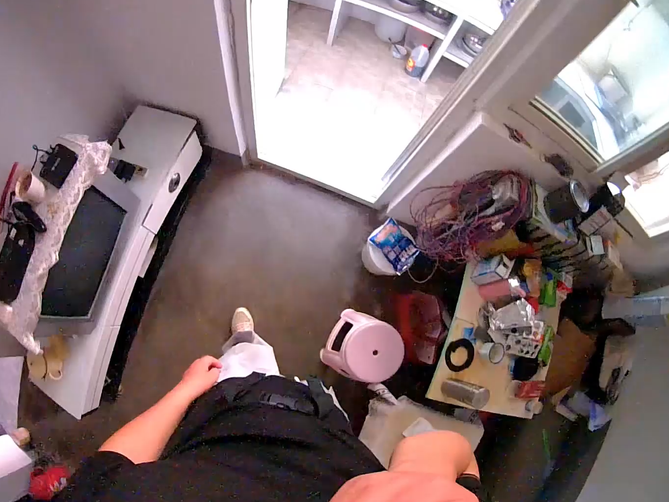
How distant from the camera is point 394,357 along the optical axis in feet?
3.742

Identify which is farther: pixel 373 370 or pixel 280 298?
pixel 280 298

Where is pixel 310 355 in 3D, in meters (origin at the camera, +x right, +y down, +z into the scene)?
(-0.110, 0.496, 1.380)

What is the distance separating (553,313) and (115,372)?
1902 millimetres

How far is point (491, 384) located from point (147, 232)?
4.734 feet

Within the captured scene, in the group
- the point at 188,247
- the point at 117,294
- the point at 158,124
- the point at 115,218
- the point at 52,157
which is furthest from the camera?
the point at 188,247

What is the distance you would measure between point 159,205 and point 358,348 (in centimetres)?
96.9

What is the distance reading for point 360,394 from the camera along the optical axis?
1.218 meters

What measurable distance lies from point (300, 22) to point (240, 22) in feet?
4.470

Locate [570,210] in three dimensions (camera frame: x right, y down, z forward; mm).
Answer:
(762, -122, 752)

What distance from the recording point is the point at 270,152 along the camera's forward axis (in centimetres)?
148.8

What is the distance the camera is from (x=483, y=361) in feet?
3.127

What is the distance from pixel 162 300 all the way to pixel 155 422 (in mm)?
1001

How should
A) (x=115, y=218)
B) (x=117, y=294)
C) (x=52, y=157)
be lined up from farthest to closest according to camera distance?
1. (x=117, y=294)
2. (x=115, y=218)
3. (x=52, y=157)

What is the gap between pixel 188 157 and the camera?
114.0cm

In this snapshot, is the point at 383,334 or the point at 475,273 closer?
the point at 475,273

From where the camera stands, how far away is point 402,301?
1326 mm

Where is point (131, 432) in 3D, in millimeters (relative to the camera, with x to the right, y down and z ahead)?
(-282, 263, 300)

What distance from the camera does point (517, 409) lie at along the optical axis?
93.9cm

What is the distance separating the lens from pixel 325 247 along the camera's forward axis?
4.832 feet

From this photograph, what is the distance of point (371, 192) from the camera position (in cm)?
148.2

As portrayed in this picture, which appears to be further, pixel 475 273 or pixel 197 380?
pixel 475 273

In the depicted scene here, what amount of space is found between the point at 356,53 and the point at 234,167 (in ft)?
3.950
